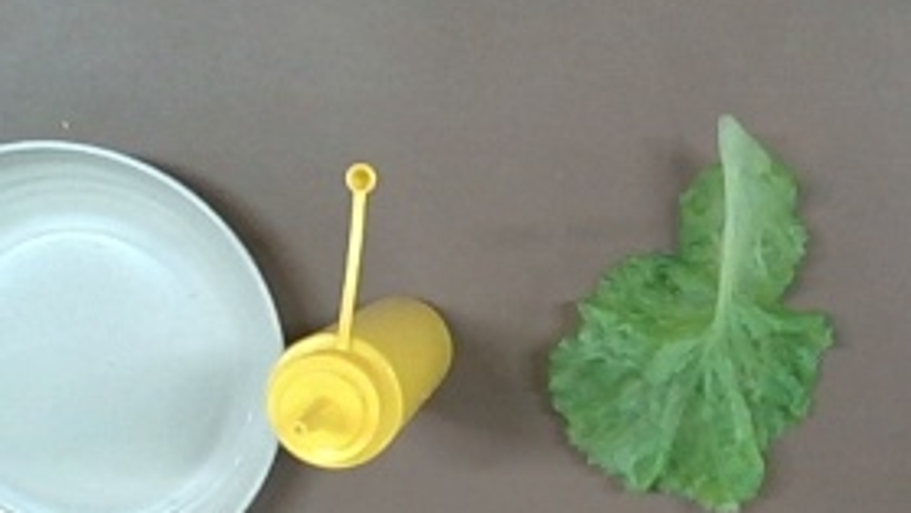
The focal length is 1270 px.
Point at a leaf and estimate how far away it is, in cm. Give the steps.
Pixel: (687, 364)
Edge pixels: (611, 474), (802, 225)
Size in the image = sqrt((802 - 611)^2 + (474 - 225)^2) = 314 px
Physical size: about 13.9 cm
Depth = focal length * physical size / size in the image = 1270 * 13.9 / 314 = 56.2 cm
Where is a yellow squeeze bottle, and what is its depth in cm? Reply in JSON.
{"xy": [347, 387], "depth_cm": 42.1}
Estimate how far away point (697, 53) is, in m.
0.55
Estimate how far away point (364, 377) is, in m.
0.42
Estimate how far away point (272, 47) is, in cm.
55.1
